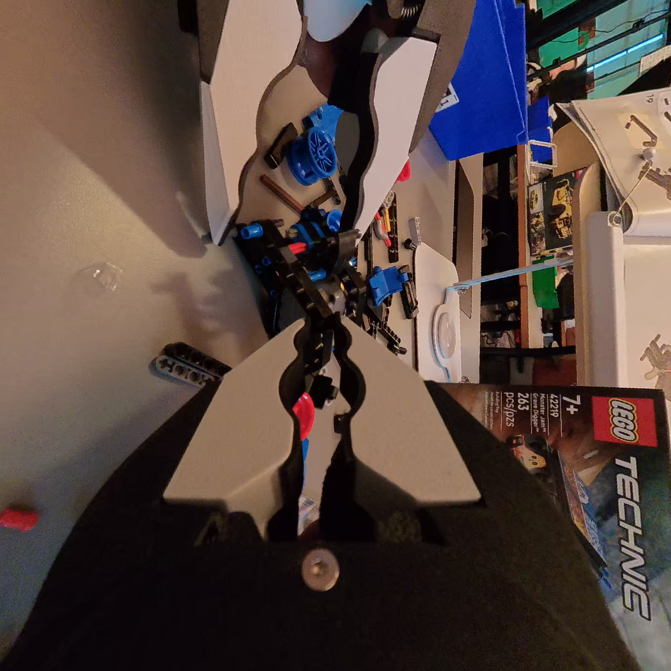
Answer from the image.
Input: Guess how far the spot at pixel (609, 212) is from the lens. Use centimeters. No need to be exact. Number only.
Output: 30
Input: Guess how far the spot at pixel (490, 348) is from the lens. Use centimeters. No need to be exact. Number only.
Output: 144
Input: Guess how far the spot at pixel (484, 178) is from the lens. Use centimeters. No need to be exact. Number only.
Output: 283
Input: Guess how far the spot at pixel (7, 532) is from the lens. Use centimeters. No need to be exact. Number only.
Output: 10
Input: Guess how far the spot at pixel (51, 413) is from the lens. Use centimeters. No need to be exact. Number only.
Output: 11
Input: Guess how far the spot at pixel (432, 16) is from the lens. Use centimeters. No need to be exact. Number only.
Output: 13
